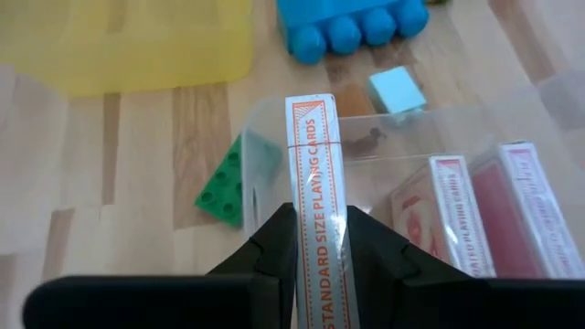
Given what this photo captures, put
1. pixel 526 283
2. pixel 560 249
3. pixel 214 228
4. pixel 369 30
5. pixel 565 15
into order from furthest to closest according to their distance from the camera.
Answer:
1. pixel 565 15
2. pixel 369 30
3. pixel 214 228
4. pixel 560 249
5. pixel 526 283

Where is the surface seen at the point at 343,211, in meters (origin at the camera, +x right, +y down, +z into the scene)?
(0.016, 0.015, 0.094)

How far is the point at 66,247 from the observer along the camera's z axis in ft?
0.669

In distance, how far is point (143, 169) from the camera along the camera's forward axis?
0.225m

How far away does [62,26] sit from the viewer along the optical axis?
0.261m

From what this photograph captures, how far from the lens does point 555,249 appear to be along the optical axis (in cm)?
13.5

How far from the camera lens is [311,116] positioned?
0.351 feet

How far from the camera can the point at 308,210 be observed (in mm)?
94

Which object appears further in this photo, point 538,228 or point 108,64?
point 108,64

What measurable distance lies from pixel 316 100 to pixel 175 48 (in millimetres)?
145

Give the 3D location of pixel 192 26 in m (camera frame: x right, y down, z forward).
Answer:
(-0.094, -0.131, 0.279)

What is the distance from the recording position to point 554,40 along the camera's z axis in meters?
0.273

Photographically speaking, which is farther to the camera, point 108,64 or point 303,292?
point 108,64

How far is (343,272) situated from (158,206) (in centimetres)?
17.0

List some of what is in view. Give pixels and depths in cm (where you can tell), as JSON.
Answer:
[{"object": "card deck", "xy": [313, 201], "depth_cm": 9.5}, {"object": "small clear box", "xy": [458, 137]}]

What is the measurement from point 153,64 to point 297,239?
19.3 centimetres

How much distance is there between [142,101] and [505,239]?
271mm

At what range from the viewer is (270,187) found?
0.720ft
